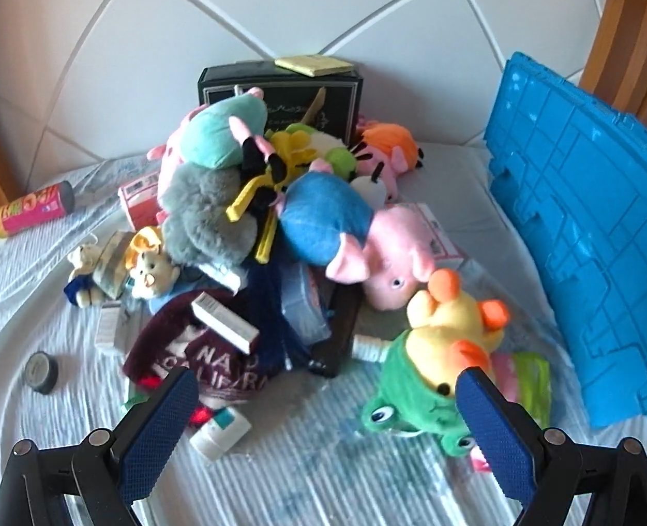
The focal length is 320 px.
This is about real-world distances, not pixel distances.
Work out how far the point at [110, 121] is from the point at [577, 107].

~858 millimeters

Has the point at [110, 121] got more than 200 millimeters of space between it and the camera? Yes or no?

yes

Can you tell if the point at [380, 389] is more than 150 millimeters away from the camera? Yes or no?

yes

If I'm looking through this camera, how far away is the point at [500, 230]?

Roughly 527 millimeters.

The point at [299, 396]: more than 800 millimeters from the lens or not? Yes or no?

no

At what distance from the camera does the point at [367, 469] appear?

Approximately 276 millimeters.

